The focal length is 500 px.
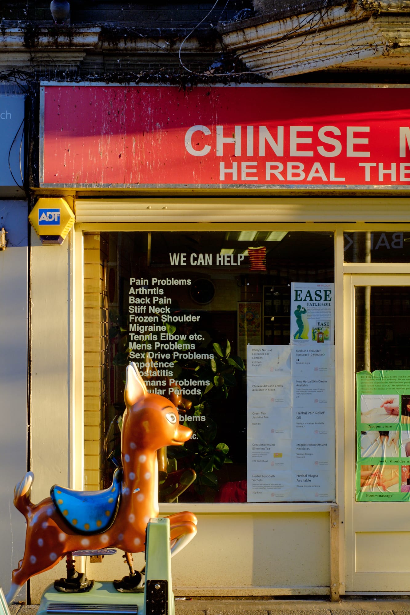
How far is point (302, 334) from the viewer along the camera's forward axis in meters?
4.02

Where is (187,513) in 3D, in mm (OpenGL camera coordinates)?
(-95, -1141, -2793)

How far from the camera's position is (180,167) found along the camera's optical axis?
3.78 m

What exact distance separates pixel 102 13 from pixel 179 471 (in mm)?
3787

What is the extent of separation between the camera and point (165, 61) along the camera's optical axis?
400cm

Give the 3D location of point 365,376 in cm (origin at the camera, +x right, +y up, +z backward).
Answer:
(128, -56, -404)

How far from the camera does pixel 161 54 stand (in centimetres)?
397

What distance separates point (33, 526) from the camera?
2.72m

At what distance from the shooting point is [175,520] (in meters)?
2.74

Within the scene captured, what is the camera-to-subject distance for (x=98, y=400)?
13.1 feet

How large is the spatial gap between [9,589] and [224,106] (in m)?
3.88

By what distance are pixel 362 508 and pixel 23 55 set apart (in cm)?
438

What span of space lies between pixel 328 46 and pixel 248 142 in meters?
0.85

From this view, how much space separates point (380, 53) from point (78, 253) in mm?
2625

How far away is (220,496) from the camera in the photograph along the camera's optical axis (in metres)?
3.98

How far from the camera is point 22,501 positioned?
2.73 m

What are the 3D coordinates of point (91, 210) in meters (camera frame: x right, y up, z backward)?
(-0.88, 0.75, -3.90)

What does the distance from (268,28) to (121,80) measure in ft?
3.73
